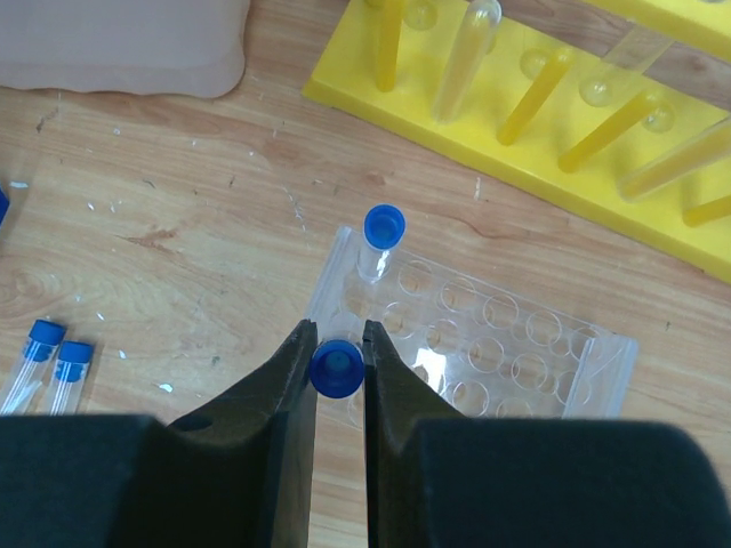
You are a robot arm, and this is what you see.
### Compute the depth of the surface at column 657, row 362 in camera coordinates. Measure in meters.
0.235 meters

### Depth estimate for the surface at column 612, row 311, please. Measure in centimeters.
23.8 centimeters

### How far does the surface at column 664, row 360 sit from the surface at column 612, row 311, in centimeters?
3.3 centimeters

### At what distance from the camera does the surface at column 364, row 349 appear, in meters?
0.118 meters

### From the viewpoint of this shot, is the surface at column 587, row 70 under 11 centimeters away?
no

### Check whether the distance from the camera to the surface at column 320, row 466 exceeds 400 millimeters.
no

